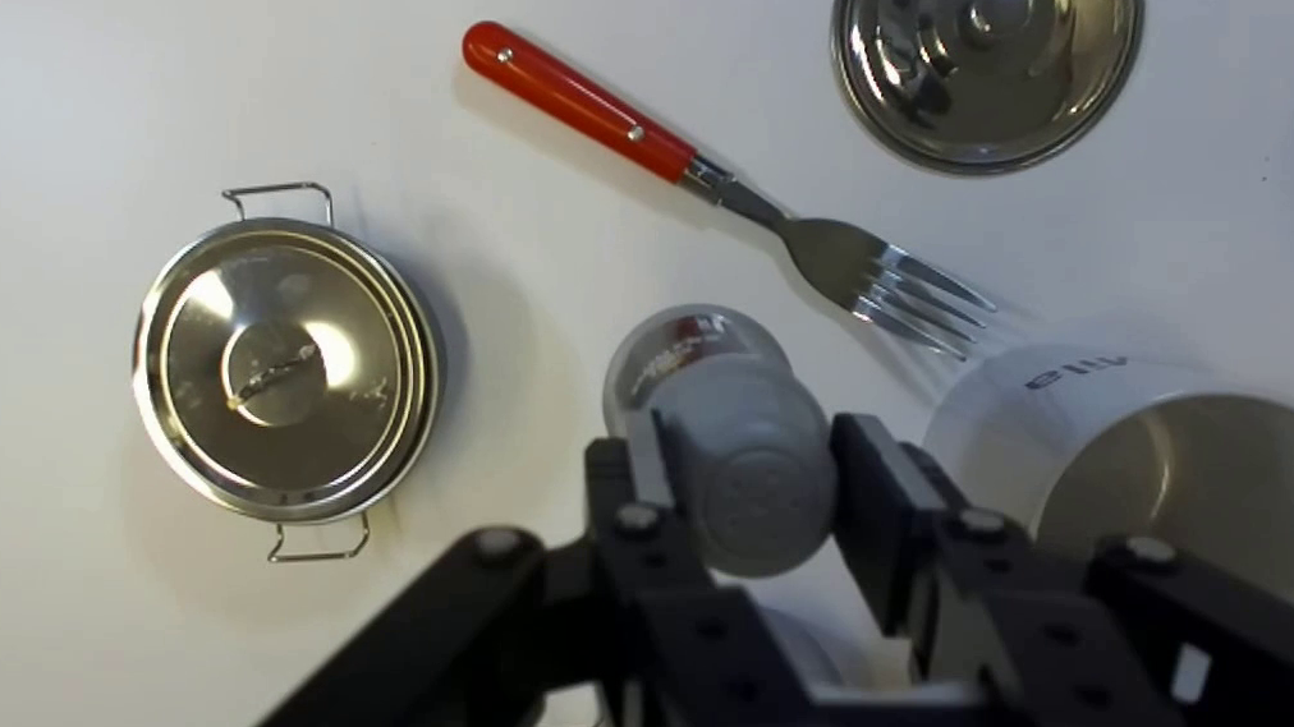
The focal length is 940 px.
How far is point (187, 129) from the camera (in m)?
0.339
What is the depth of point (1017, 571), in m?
0.117
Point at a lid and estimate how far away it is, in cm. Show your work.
Pixel: (986, 24)
Opposite edges: (833, 43), (1136, 43)
Size in the image = 1136 - 833 = 303 px
True size ≈ 9.1 cm
Depth = focal length * true size / size in the image = 940 * 9.1 / 303 = 28.2 cm
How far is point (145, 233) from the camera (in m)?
0.346
